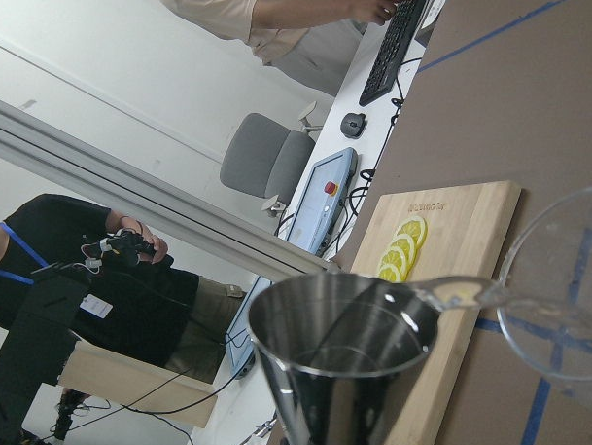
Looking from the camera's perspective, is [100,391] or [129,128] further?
[129,128]

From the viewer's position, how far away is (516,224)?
1.412ft

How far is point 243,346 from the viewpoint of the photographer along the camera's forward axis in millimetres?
1156

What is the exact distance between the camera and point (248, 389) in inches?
42.87

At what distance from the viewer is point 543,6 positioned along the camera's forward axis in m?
0.55

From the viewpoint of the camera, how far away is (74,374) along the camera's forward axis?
44.58 inches

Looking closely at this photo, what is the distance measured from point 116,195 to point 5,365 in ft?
2.52

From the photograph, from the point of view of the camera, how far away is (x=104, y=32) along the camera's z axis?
96.57 inches

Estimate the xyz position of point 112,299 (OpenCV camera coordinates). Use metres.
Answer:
(-0.617, 0.258, 1.525)

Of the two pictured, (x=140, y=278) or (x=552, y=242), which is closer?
(x=552, y=242)

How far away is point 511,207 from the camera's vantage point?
437 mm

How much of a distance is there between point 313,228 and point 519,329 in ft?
3.11

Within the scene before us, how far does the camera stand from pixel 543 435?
32.1 centimetres

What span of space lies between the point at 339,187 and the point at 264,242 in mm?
439

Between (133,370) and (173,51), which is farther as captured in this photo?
(173,51)

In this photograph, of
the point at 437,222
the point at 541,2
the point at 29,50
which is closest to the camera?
the point at 437,222

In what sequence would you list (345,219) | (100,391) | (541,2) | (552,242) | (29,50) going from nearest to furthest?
(552,242) < (541,2) < (345,219) < (100,391) < (29,50)

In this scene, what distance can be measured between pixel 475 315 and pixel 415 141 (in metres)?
0.33

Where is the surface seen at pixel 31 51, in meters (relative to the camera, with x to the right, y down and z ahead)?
(-1.362, -0.882, 2.324)

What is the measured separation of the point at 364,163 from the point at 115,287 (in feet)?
3.21

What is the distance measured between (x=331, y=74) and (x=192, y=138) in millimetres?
1201

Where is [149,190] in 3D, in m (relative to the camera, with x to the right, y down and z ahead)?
(-0.193, -0.042, 0.596)

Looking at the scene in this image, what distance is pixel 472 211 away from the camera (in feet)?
1.54
